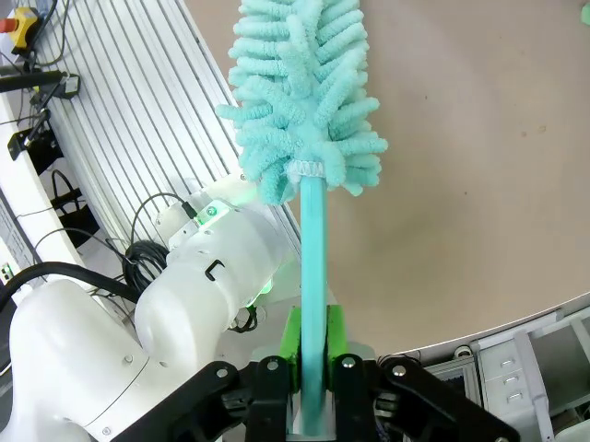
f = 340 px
how far apart the surface at [324, 406] and the surface at [150, 154]
[millimetres] 583
Report the depth value at the surface at [515, 14]. [millimetres] 206
What distance is there between the surface at [515, 14] and the surface at [477, 129]? [millimetres] 124
Any idea how far the surface at [441, 37] is from the surface at [418, 261]? [millimetres] 234
Range to the surface at [150, 154]? [millimetres] 587
